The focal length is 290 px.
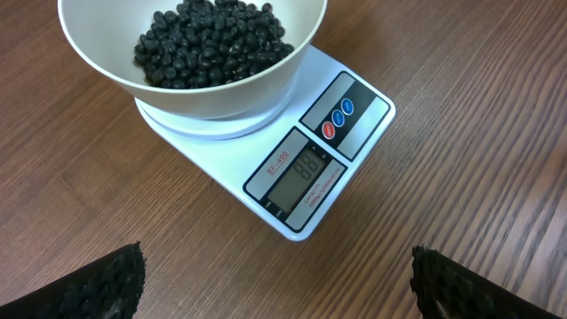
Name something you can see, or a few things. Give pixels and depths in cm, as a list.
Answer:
- scale (306, 155): 23.2 cm

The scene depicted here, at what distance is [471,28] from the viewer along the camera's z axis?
12.33 inches

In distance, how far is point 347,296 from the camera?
216mm

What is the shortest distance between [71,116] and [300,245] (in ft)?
0.776

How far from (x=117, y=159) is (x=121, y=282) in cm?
19.4

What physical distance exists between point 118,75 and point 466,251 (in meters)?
0.296

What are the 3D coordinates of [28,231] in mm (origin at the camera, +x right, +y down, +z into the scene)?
(-201, 56, 224)

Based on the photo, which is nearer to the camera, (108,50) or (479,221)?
(108,50)

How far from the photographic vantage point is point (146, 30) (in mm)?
239

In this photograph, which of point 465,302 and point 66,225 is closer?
point 465,302

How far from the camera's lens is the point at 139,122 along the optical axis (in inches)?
10.23

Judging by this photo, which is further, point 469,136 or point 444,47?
point 444,47

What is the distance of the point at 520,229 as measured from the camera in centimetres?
23.9

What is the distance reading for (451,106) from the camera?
0.277 meters

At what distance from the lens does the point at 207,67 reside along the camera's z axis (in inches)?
8.23

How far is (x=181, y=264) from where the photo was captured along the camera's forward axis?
219mm

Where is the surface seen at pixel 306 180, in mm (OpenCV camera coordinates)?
(17, 16, 227)

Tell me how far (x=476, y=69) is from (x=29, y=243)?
43.3 cm
